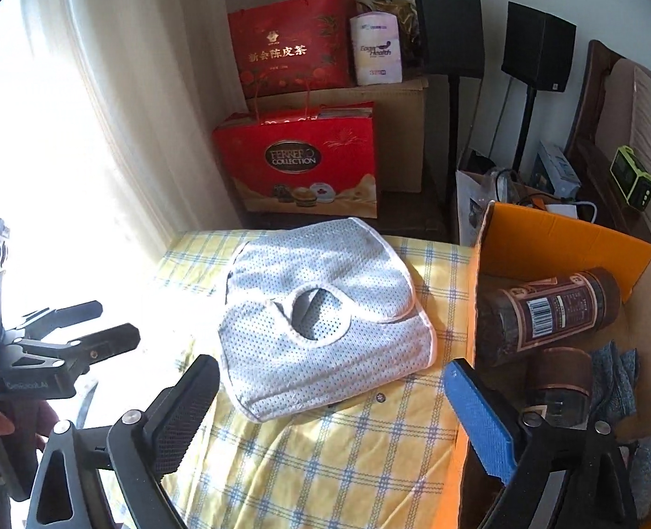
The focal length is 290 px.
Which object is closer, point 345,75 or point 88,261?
point 88,261

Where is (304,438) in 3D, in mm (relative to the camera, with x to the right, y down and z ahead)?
(-18, 142, 204)

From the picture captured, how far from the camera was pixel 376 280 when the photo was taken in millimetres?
277

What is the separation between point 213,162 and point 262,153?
113 mm

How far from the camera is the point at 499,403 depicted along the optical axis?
0.226 feet

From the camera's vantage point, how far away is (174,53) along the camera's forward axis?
296mm

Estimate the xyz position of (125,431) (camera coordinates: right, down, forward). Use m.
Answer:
(-0.055, 0.045, 0.054)

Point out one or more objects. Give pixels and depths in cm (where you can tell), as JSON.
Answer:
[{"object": "brown carton", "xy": [400, 122], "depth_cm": 51.1}, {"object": "brown jar", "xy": [553, 307], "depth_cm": 17.2}, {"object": "yellow checked tablecloth", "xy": [339, 470], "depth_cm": 18.3}, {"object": "orange cardboard box", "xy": [558, 252], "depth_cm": 21.4}, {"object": "table stand red gift bags", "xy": [297, 163], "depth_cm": 53.9}, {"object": "grey mesh garment", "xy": [321, 312]}]

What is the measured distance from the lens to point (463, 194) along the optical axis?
1.762 feet

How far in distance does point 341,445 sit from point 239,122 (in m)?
0.56

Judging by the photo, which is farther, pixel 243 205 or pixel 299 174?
pixel 243 205

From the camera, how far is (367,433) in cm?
20.0

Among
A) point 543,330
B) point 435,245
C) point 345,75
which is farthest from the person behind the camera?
point 345,75

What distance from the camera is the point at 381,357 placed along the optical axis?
0.22 meters

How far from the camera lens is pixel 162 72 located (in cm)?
30.5

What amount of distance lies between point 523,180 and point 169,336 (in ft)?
3.64

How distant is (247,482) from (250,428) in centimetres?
5.0

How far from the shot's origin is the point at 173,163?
0.42 metres
